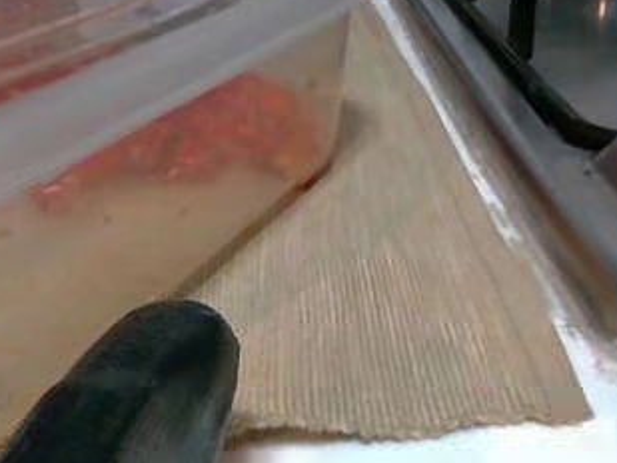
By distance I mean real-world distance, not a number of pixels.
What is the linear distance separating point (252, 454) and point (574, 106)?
16.2cm

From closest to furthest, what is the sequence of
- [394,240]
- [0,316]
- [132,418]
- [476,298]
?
1. [132,418]
2. [0,316]
3. [476,298]
4. [394,240]

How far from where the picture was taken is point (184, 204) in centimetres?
17.2

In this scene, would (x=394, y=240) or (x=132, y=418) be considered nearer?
(x=132, y=418)

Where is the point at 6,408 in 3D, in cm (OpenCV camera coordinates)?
(-5.1, 3.0, 14.4)

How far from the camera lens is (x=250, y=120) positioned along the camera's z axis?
0.608ft

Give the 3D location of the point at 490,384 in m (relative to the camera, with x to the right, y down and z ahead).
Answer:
(0.033, 0.028, 0.143)

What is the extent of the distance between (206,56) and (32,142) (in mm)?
42

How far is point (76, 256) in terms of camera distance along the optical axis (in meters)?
0.145

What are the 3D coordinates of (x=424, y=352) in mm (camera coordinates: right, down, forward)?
(22, 23, 154)

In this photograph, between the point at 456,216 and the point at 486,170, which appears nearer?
the point at 456,216

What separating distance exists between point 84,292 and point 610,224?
0.113m

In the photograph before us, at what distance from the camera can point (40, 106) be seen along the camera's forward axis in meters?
0.124

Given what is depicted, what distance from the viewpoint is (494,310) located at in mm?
164

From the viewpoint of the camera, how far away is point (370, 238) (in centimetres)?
19.6

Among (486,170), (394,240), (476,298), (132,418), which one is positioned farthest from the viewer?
(486,170)

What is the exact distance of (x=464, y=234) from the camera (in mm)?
195

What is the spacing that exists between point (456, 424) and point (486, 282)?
4.7cm

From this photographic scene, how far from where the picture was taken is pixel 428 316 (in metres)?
0.166

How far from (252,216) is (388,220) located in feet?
0.110

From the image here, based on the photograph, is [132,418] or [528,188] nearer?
[132,418]

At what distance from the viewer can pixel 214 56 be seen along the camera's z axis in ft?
0.506

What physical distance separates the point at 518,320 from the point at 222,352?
82 mm
